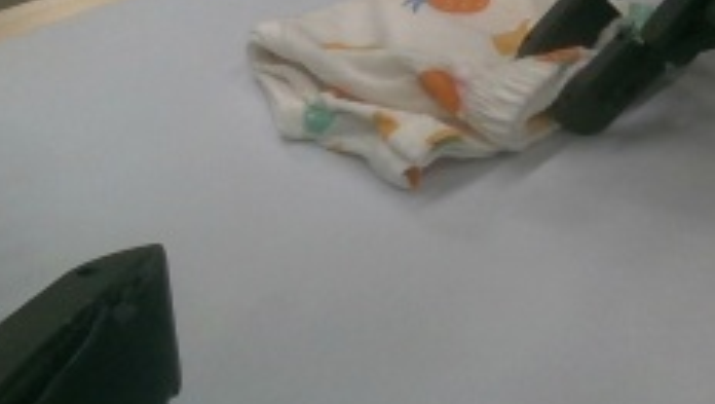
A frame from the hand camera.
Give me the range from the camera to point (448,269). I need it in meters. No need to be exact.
0.21 m
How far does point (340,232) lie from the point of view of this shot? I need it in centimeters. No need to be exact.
22 cm
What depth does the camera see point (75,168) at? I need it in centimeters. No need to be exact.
27 cm
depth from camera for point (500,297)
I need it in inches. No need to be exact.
8 in
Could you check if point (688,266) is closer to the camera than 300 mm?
yes
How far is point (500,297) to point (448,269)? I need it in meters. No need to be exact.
0.02 m
